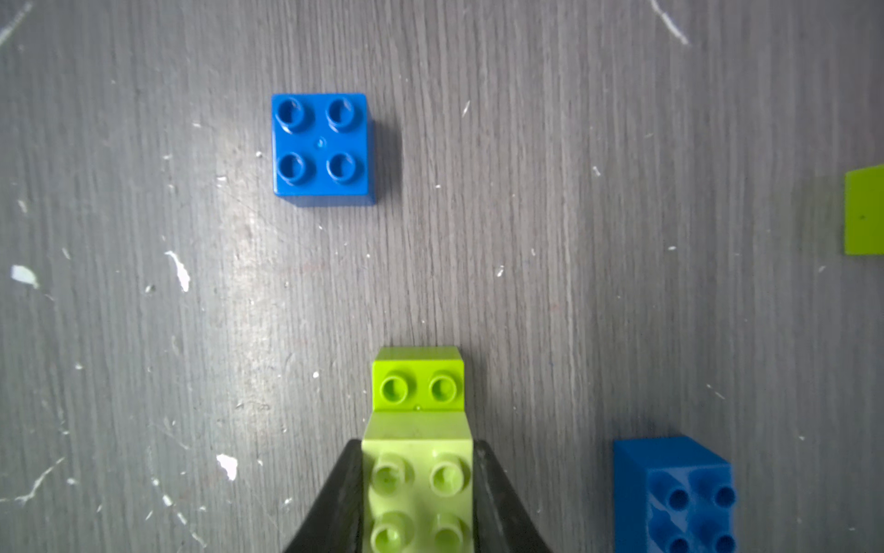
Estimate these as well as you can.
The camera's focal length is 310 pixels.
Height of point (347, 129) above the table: 2.0 cm
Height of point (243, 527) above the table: 0.0 cm
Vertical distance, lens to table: 12.4 cm
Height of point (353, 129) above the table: 1.8 cm
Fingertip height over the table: 3.0 cm
